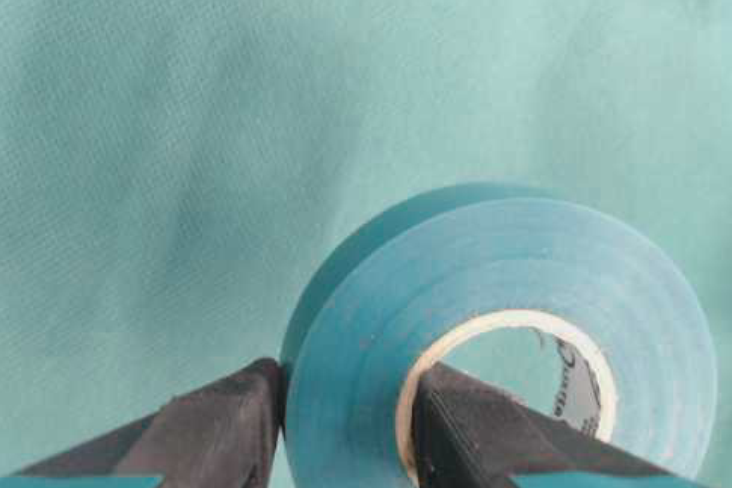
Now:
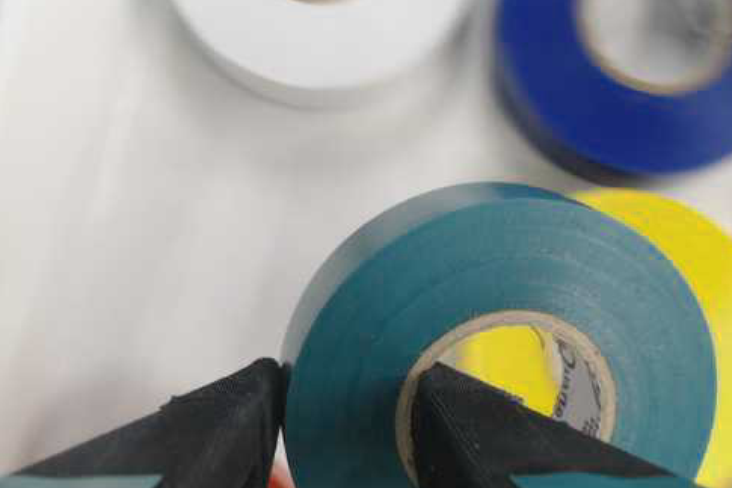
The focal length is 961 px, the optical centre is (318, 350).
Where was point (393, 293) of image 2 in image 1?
moved
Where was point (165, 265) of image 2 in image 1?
out of view
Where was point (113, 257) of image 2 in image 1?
out of view
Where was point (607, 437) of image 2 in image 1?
moved
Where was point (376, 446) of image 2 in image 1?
moved
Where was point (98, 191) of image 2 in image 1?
out of view
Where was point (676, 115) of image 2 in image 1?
out of view
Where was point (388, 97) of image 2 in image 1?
out of view
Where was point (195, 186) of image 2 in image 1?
out of view
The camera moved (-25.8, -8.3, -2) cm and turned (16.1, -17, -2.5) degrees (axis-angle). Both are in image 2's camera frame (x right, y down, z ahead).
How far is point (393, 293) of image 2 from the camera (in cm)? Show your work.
Same point in image 1: it moved, so can't triangulate
Estimated depth ≈ 13.0 cm
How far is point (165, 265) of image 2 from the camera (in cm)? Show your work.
Same point in image 1: out of view, so can't triangulate
Estimated depth ≈ 24.9 cm
